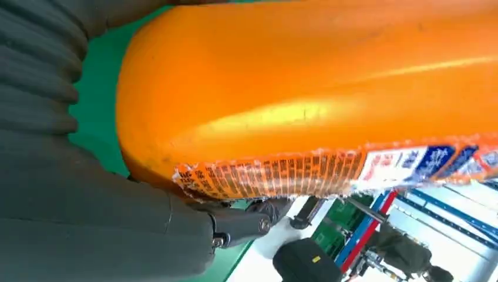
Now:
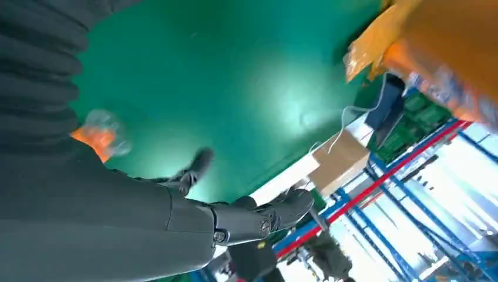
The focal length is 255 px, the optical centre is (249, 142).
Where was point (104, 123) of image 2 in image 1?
hidden
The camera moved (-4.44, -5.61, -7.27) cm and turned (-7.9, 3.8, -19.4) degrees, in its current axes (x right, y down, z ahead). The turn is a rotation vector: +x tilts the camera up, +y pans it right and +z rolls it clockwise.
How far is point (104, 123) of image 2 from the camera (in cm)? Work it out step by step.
Match in image 1: hidden, so can't triangulate
Depth ~ 32.5 cm
